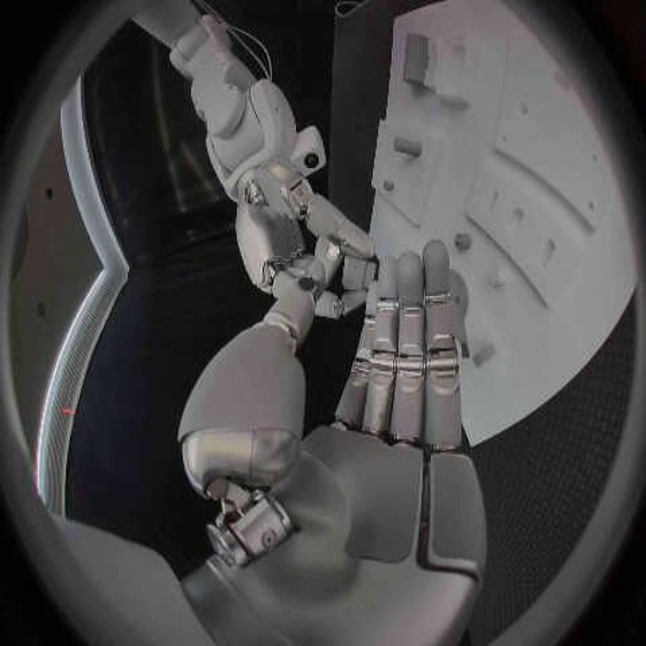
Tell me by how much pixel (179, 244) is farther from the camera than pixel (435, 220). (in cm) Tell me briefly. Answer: Around 94.6cm deeper.
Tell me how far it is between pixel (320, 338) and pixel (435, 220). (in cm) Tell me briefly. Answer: Estimated: 67.4cm.
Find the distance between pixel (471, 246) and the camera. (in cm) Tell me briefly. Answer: It's roughly 14.6cm from the lens.
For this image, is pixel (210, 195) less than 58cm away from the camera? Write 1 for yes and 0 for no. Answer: 0
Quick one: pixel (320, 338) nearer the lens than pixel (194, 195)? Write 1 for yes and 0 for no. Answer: 1
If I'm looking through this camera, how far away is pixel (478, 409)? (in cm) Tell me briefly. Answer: I'd say 14.9cm.
